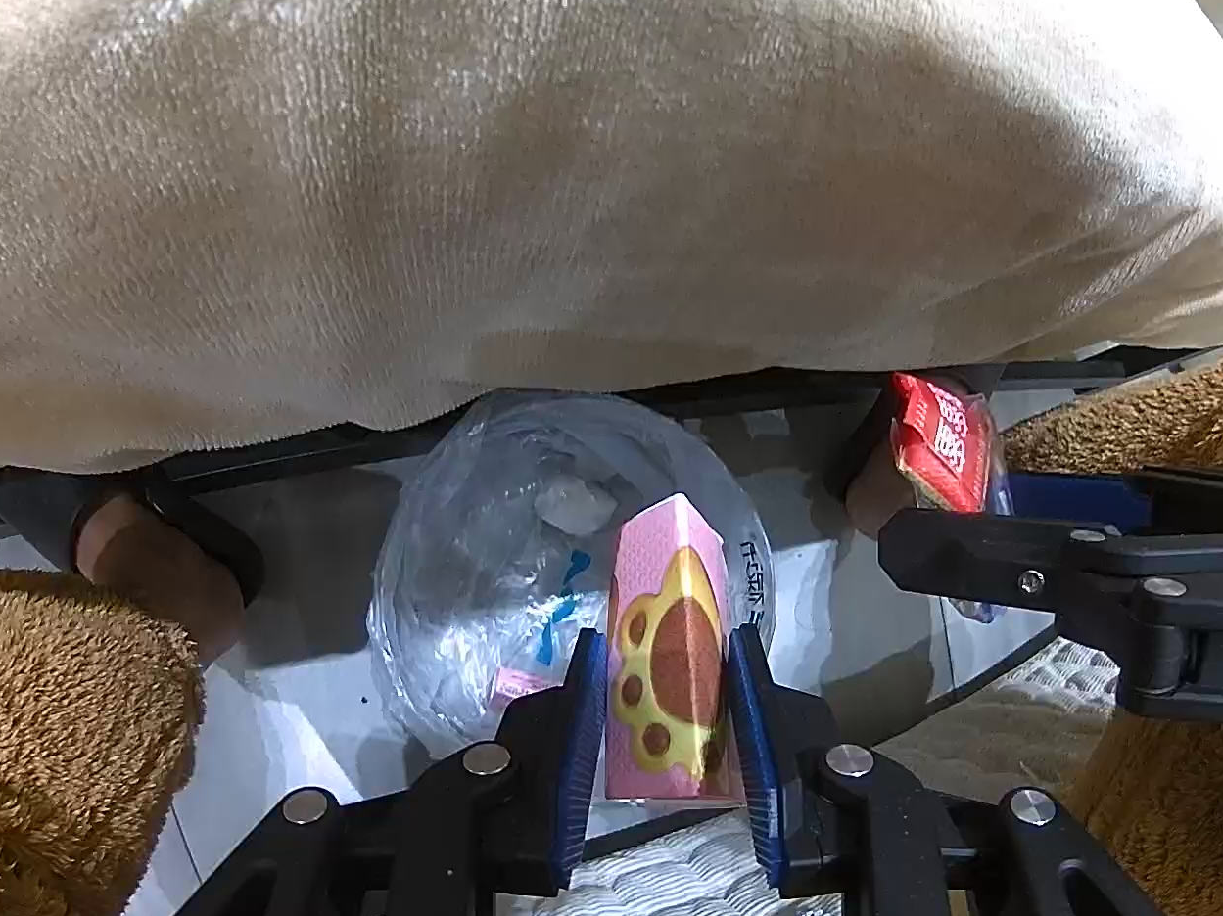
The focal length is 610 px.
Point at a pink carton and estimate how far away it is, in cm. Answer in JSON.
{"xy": [666, 736], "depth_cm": 9.9}
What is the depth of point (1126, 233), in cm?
14.6
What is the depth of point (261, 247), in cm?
7.4
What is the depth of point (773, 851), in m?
0.068
